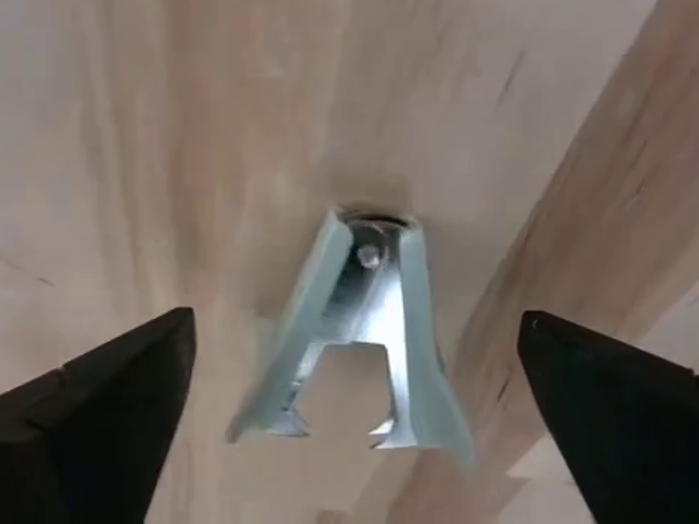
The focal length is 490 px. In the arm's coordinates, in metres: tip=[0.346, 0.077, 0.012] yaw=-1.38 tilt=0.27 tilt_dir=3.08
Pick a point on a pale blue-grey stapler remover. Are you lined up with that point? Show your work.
Pale blue-grey stapler remover: pixel (351, 335)
Spot straight below the gripper: (361, 311)
Gap right in the image ≈ -0.002 m
Gap up in the image ≈ 0.009 m (measured in the arm's xy plane; from this camera angle, the point appears below the landing spot)
Image right, in the arm's axes = (cos(yaw), sin(yaw)) = (cos(-1.38), sin(-1.38)) = (0.190, -0.982)
Image up, in the arm's axes = (-sin(yaw), cos(yaw)) = (0.982, 0.190)
Move = gap right × image right + gap up × image up = -0.002 × (0.190, -0.982) + 0.009 × (0.982, 0.190) = (0.008, 0.004) m
New position = tip + move = (0.346, 0.077) + (0.008, 0.004) = (0.354, 0.081) m
Distance to move = √(0.008² + 0.004²) = 0.009 m
Lined up (within 0.02 m)? 0.009 < 0.02, so yes
